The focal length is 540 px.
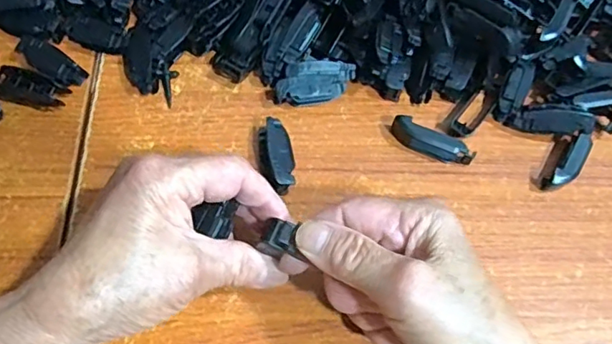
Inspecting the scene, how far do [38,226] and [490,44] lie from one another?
0.32 metres

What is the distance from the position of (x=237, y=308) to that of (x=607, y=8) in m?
0.34

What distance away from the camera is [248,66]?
36.3 centimetres

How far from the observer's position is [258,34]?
35.9 centimetres

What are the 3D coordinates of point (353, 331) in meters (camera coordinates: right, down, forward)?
(0.026, 0.089, 0.306)

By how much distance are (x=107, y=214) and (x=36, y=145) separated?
0.432 feet

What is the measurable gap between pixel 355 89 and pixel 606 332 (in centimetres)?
21.5

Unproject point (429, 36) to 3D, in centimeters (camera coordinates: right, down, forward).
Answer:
(8.5, -9.3, 37.0)

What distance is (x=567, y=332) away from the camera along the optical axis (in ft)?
1.05

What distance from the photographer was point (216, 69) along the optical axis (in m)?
0.38

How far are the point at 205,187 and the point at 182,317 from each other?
8.5 centimetres

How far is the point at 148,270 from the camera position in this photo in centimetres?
24.4

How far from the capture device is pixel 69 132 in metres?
0.35

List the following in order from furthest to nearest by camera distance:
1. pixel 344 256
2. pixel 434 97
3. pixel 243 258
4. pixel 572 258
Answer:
pixel 434 97 > pixel 572 258 > pixel 243 258 > pixel 344 256

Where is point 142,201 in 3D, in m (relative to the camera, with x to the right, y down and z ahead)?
(-0.076, 0.014, 0.250)

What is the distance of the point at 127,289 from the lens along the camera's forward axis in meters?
0.24

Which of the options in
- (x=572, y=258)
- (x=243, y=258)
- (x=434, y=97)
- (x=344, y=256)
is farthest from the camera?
(x=434, y=97)

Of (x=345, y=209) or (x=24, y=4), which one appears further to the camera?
(x=24, y=4)

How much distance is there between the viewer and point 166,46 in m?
0.36

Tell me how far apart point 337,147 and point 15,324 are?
0.21 metres

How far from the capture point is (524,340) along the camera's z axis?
0.787 feet

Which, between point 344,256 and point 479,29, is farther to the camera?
point 479,29

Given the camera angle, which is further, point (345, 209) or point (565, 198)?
point (565, 198)
